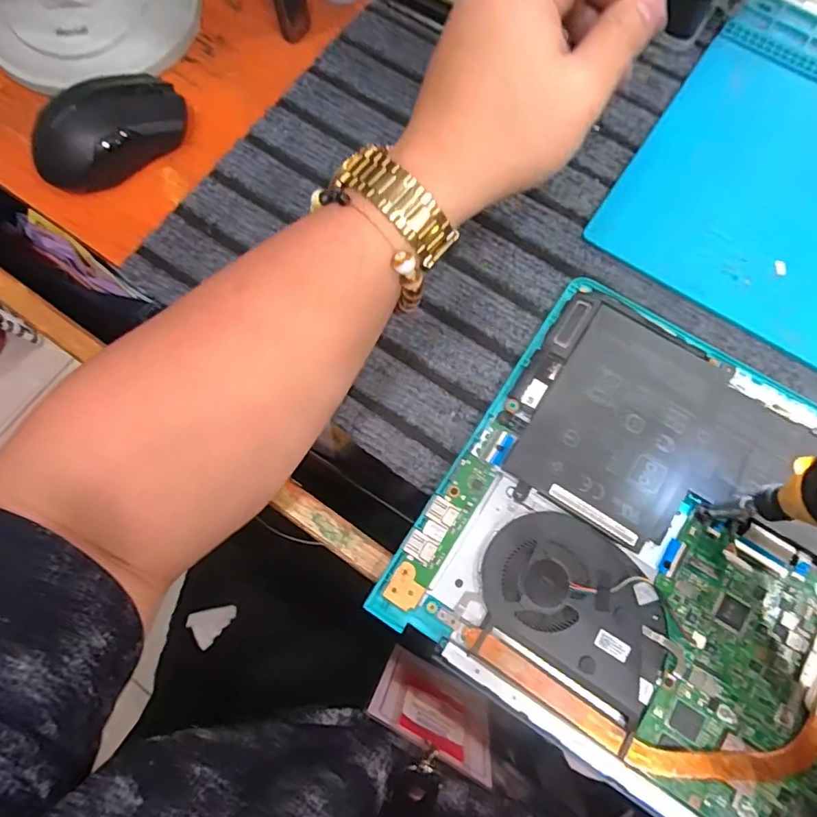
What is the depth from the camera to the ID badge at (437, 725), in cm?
40.4
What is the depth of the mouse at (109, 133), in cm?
33.9
